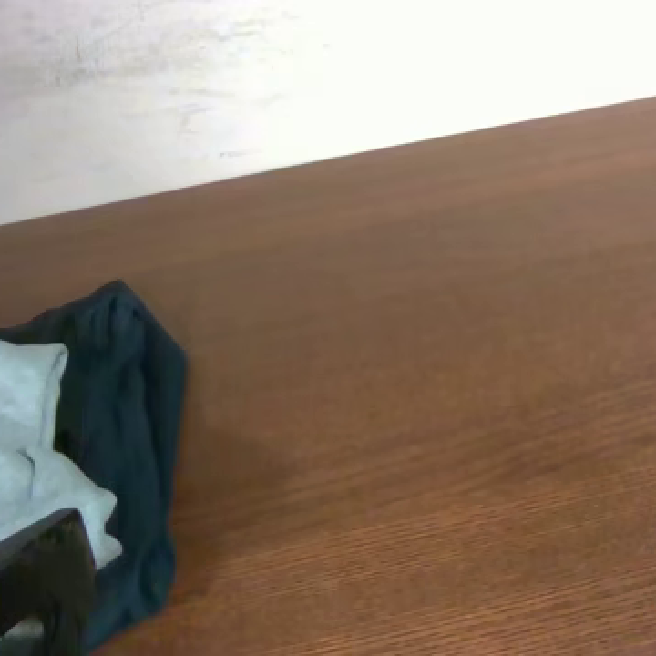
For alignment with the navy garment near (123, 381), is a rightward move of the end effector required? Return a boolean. false
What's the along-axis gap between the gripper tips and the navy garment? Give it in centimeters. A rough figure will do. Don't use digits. twenty centimetres
